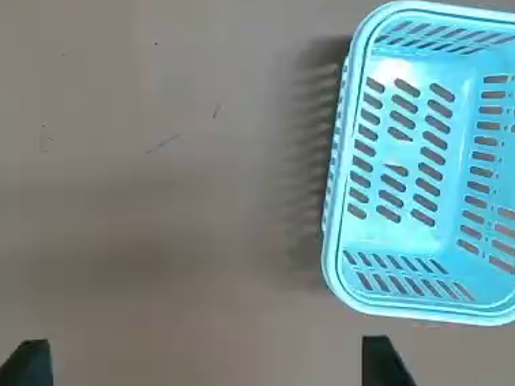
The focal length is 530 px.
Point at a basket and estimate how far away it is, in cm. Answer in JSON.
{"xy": [450, 175], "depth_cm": 60.2}
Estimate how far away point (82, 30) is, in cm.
58.1
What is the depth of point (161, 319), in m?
0.614
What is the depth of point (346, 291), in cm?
47.2
